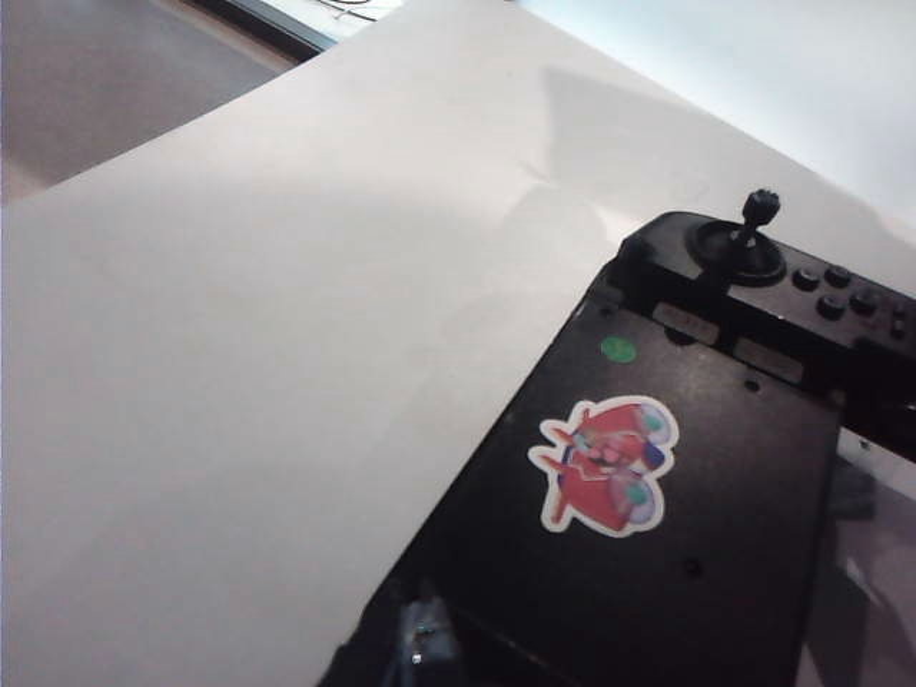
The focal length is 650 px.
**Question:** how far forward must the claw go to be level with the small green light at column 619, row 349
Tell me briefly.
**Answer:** Approximately 0.102 m.

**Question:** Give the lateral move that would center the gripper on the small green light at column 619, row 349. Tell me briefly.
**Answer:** Should be 0.052 m to the right.

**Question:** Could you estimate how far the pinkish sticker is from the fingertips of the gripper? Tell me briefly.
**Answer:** 0.080 m, roughly.

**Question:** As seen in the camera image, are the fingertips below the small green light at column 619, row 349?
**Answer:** Yes.

